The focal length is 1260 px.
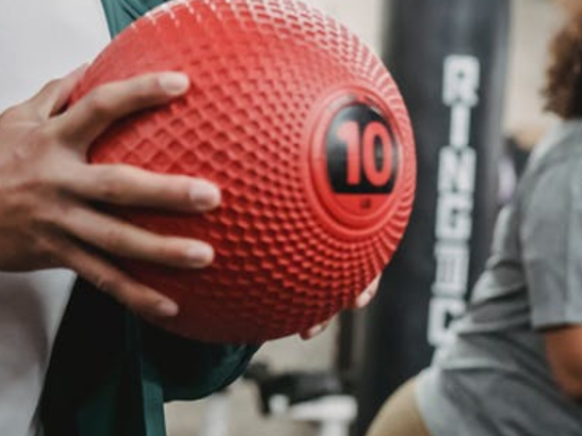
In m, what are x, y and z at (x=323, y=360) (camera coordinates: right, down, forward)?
(0.17, 0.79, 7.01)

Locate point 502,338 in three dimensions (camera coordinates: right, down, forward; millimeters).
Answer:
(391, 227, 2440)

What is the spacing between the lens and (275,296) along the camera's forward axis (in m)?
1.09

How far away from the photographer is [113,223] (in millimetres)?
923

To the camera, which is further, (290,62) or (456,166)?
(456,166)

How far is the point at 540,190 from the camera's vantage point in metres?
2.40

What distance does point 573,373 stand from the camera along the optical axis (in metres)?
2.25

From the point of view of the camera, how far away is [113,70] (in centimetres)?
106

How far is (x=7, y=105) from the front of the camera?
1.25m

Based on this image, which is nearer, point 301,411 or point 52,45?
point 52,45

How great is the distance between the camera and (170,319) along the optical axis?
42.7 inches

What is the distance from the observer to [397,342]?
206 inches

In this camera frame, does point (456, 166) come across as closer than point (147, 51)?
No

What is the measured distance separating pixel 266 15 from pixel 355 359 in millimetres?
4584

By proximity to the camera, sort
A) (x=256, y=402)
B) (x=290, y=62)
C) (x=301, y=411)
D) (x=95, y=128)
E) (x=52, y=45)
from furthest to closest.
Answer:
(x=256, y=402), (x=301, y=411), (x=52, y=45), (x=290, y=62), (x=95, y=128)

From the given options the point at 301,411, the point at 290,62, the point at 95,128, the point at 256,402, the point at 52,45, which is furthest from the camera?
the point at 256,402

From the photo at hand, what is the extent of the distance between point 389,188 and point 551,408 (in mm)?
1305

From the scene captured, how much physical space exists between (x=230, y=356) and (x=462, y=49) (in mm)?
3938

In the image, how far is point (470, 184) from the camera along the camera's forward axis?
5.21 m

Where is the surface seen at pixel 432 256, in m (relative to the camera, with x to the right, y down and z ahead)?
(0.55, 0.15, 5.12)

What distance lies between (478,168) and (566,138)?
277 centimetres

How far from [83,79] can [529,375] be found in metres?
1.50

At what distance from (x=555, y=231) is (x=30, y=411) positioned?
1273 mm
